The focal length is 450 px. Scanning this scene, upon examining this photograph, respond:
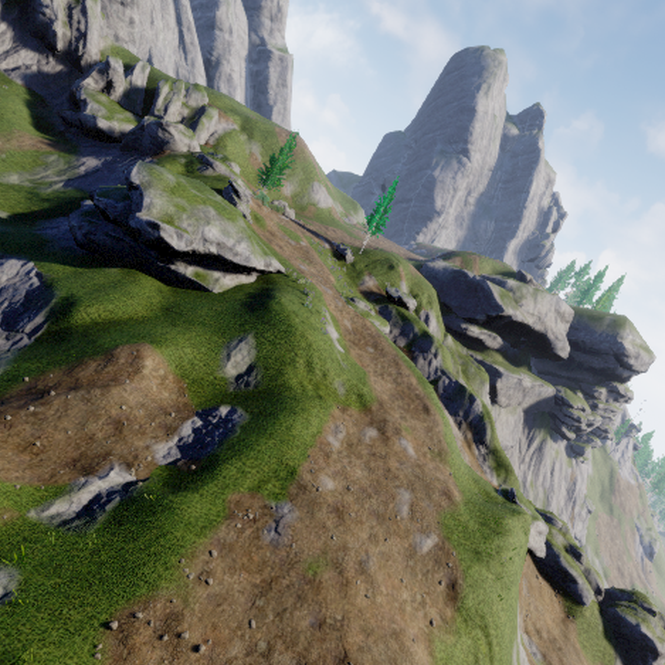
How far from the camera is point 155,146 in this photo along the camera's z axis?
54388 millimetres

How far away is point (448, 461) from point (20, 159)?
176ft

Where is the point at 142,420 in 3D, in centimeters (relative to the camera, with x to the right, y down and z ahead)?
(-991, 469, 2360)

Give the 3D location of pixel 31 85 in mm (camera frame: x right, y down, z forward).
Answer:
(-38448, -31273, 62146)

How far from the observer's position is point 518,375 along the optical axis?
68.8 metres

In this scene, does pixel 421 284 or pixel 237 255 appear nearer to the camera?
pixel 237 255

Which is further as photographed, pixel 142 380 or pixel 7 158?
pixel 7 158

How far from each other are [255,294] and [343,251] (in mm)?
26672

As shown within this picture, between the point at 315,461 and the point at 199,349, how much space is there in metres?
11.1

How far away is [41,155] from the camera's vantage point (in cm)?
5309

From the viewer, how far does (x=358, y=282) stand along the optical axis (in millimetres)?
57475

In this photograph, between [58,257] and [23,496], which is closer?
[23,496]

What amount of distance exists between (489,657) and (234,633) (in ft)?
44.1

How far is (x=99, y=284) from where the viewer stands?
32022mm

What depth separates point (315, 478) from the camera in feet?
74.2

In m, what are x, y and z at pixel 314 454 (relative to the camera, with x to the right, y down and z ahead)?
(-0.96, 6.71, 24.22)

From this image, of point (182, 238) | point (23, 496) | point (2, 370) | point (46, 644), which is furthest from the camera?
point (182, 238)

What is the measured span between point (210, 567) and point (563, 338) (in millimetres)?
69510

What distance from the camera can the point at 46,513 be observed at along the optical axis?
57.0 ft

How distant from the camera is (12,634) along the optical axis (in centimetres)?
1272

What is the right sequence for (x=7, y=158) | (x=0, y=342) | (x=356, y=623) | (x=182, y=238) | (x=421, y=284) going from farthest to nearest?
(x=421, y=284)
(x=7, y=158)
(x=182, y=238)
(x=0, y=342)
(x=356, y=623)

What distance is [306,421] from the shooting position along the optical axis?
1036 inches

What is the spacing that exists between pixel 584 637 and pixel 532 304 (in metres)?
46.4
